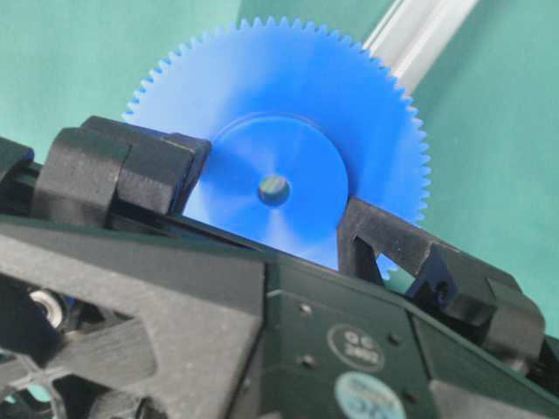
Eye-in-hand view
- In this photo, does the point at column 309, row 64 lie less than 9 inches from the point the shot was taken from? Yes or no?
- yes
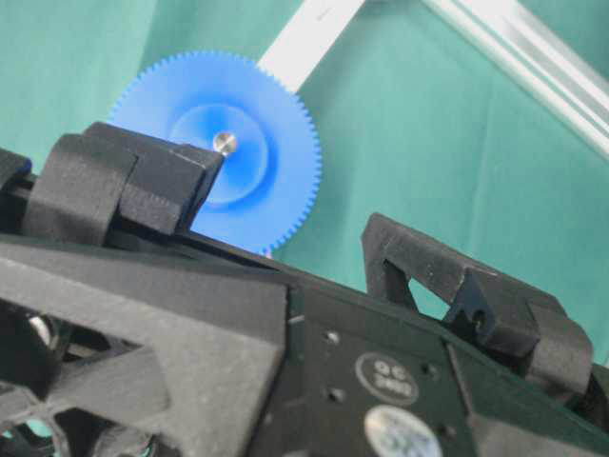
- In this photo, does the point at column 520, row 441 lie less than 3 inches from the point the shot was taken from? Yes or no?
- no
